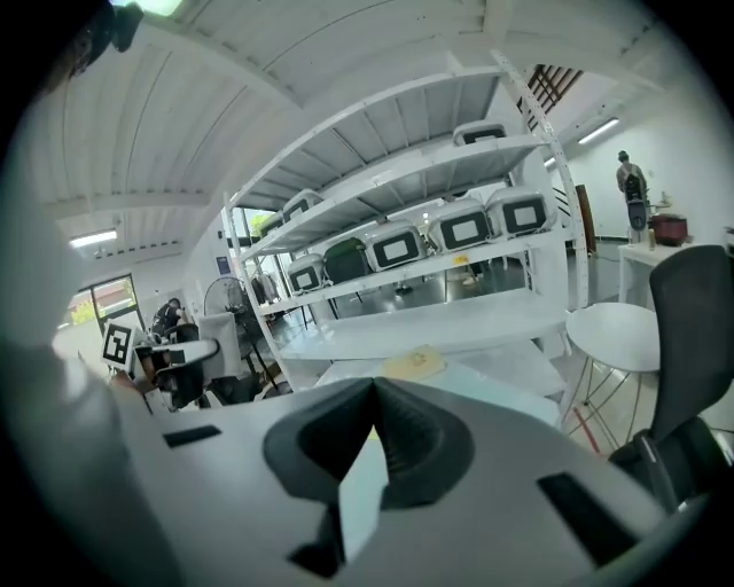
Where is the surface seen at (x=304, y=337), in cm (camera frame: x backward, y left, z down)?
(-147.5, 63.2, 36.9)

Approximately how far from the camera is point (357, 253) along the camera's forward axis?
3.474 ft

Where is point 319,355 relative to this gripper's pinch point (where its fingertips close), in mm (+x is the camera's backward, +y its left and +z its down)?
(-1001, 368, 346)

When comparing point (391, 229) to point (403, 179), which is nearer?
point (403, 179)

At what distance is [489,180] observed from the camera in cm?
99.9

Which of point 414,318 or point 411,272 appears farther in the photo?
point 414,318

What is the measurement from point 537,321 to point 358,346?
3.309 ft

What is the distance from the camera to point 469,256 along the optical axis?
2.217 ft

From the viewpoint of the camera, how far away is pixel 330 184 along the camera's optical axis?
4.528 feet

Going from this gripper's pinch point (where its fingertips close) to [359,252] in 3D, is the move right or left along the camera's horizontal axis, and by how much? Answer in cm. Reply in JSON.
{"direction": "left", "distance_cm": 9.1}

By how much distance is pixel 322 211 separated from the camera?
801 millimetres

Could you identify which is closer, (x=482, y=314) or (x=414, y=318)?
(x=482, y=314)

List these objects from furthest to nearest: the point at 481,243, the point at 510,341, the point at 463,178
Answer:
1. the point at 463,178
2. the point at 481,243
3. the point at 510,341

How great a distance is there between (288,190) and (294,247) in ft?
1.631

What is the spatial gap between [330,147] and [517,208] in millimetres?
1132

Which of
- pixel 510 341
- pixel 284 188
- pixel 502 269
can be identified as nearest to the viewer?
pixel 510 341

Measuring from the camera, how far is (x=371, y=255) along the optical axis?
0.998 meters

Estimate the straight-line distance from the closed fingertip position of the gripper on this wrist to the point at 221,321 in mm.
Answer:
271

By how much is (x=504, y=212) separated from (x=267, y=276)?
5.329 m

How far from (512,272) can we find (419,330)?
3.018 metres

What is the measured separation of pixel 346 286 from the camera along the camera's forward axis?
882mm

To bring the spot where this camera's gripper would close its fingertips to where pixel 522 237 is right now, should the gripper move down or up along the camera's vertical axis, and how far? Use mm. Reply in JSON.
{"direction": "up", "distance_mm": 304}

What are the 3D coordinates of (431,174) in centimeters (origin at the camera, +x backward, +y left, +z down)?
(-77.0, -28.8, -62.3)

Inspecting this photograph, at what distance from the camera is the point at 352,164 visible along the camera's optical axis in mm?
1198

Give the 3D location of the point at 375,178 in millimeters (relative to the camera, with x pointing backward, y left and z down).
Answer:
(-691, 0, -524)

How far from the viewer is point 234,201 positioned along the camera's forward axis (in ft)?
3.263

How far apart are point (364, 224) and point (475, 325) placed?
43.77 inches
